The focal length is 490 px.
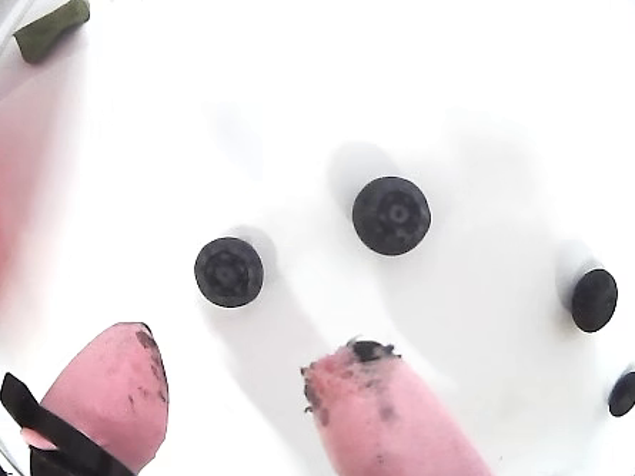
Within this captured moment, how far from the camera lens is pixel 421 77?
0.126 meters

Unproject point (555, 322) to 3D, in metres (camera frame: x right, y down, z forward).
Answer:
(0.061, 0.022, 0.135)

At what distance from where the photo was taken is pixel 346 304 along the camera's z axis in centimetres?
12.5

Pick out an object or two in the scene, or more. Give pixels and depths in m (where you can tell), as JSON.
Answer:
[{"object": "white bench", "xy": [281, 61], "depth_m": 0.121}, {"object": "blueberries", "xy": [391, 217]}]

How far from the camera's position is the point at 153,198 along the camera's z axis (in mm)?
117

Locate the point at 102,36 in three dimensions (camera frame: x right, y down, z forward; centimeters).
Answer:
(-5.1, -4.8, 11.5)

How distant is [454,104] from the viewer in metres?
0.128

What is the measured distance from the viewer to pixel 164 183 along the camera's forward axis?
4.64 inches

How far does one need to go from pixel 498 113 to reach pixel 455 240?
0.110ft

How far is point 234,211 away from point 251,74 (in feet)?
0.109

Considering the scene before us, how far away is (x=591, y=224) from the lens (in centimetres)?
13.6

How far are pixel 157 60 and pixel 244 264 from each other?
53 millimetres

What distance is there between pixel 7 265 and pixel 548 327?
137mm

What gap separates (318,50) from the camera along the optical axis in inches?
4.80

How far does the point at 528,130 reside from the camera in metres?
0.132
